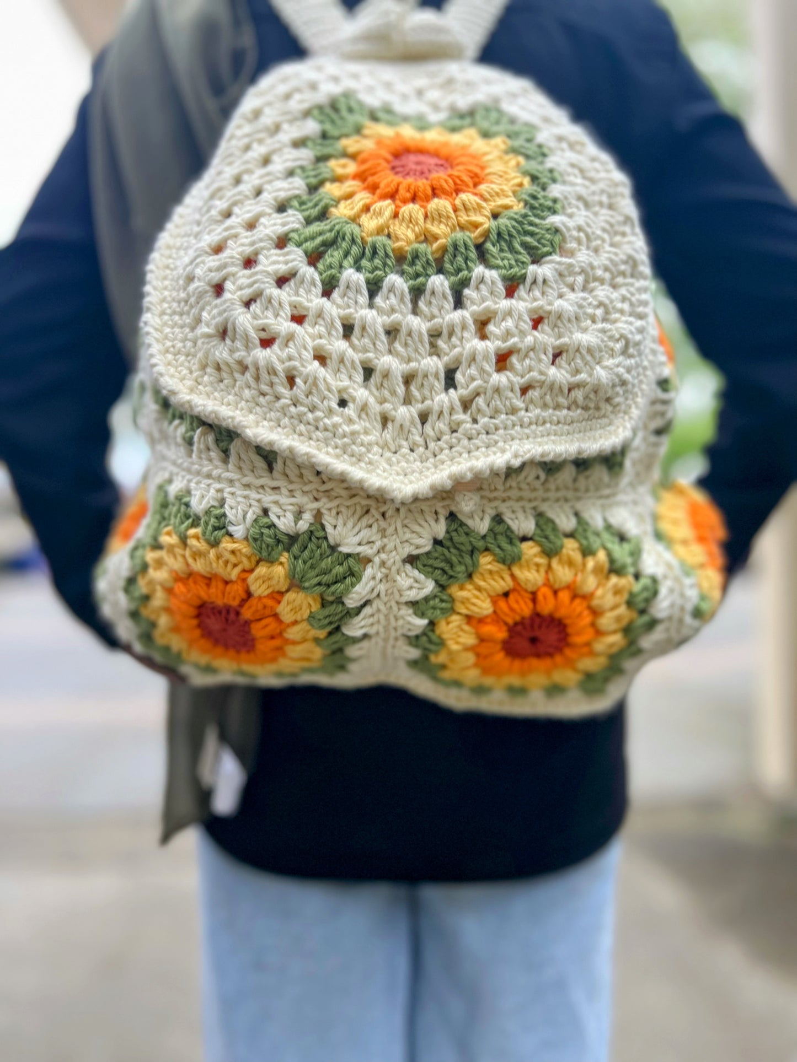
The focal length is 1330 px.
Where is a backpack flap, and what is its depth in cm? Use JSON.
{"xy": [407, 279], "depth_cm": 73.2}
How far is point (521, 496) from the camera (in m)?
0.76
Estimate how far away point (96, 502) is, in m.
0.95
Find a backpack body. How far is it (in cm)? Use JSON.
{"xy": [409, 403], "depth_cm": 73.8}
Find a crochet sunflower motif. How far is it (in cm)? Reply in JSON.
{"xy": [423, 195], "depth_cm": 74.7}
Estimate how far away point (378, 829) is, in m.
0.89
